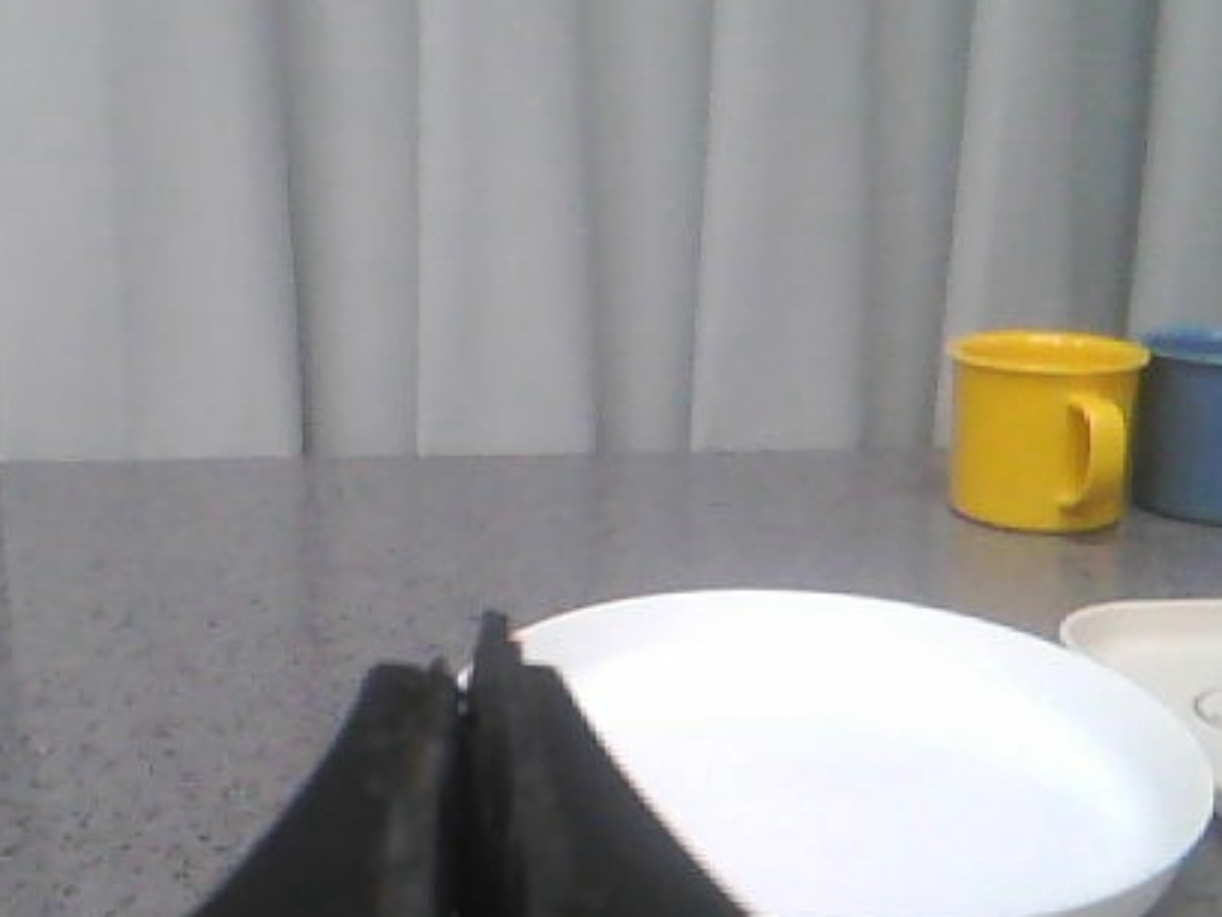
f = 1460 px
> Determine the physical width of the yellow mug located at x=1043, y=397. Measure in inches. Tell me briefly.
roughly 2.7 inches
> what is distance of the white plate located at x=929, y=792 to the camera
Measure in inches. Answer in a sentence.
Its depth is about 15.0 inches.
